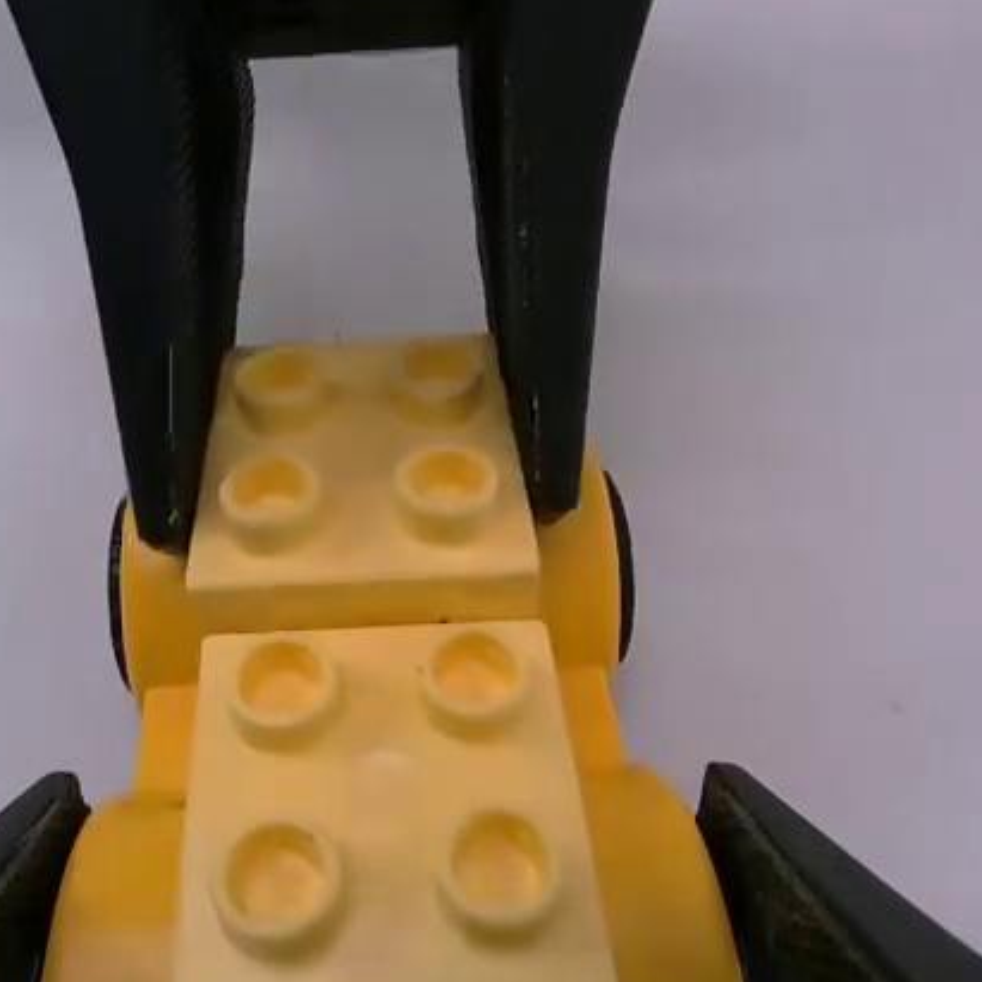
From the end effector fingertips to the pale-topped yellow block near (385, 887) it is 2.6 cm.
